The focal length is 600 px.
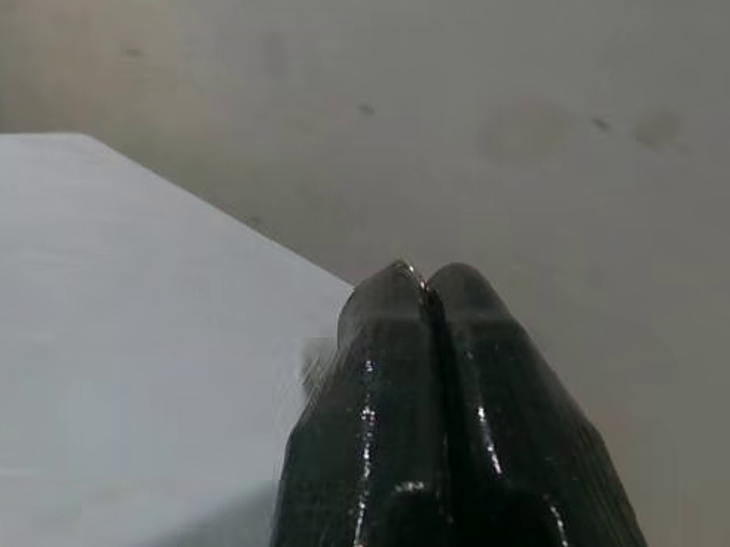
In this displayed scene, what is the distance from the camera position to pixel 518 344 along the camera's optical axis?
7.1 cm

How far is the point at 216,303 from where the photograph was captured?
0.440 metres

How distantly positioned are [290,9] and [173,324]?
1.671 feet

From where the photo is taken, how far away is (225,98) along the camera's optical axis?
0.834m

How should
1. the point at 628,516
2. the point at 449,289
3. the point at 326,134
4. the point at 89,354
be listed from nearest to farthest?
the point at 628,516 → the point at 449,289 → the point at 89,354 → the point at 326,134

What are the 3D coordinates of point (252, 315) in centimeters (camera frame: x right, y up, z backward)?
(-7.9, -2.9, -42.8)

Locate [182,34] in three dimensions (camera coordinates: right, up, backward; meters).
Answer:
(-0.263, 0.342, -0.866)

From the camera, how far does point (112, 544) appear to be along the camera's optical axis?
9.21 inches

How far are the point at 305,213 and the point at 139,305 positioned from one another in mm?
397

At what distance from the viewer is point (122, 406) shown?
0.317 meters

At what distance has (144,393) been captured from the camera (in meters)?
0.330

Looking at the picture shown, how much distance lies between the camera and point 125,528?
240mm

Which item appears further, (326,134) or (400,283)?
(326,134)

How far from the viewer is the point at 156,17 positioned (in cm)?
90.0

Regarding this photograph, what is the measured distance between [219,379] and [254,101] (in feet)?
1.786

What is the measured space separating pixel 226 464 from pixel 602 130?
36.7 cm

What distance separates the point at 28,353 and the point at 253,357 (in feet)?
0.419

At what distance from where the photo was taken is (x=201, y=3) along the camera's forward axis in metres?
0.830

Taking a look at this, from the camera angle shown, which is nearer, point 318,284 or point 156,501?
point 156,501

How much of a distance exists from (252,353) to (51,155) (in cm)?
58.7

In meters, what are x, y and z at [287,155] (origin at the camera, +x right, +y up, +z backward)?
(-0.102, 0.155, -0.797)

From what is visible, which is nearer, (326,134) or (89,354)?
(89,354)

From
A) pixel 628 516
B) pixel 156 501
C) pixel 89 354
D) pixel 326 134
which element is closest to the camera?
pixel 628 516
